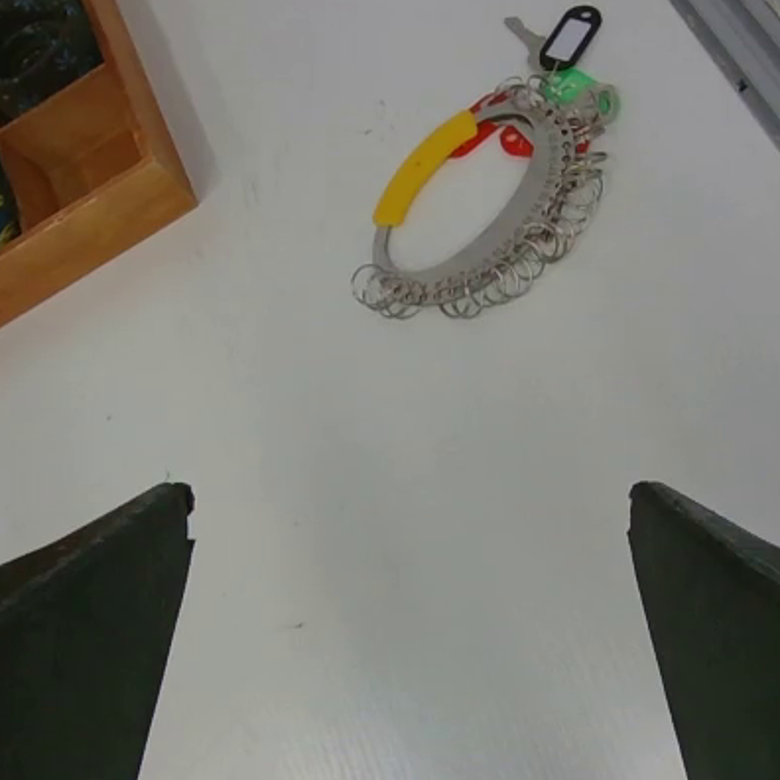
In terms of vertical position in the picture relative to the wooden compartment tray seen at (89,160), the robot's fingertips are further down.
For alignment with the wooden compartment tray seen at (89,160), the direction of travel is left.
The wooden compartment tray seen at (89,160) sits 495 mm from the camera.
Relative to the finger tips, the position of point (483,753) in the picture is lower.
